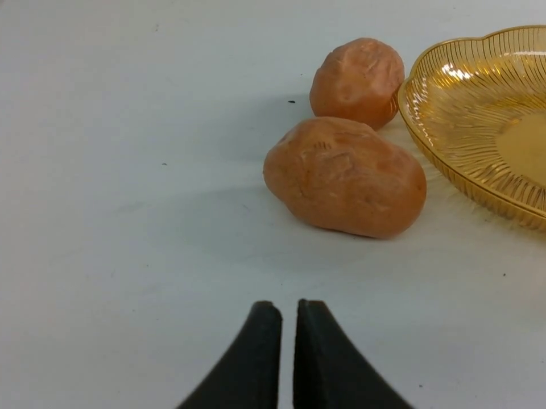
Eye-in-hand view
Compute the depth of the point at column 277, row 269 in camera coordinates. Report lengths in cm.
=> 28.7 cm
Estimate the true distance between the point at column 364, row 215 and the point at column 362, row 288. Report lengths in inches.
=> 1.6 in
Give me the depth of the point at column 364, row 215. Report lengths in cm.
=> 27.4 cm
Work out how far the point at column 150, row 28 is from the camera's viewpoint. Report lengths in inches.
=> 21.6 in
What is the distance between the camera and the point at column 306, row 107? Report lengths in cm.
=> 41.8 cm
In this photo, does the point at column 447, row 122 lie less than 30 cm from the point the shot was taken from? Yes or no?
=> no
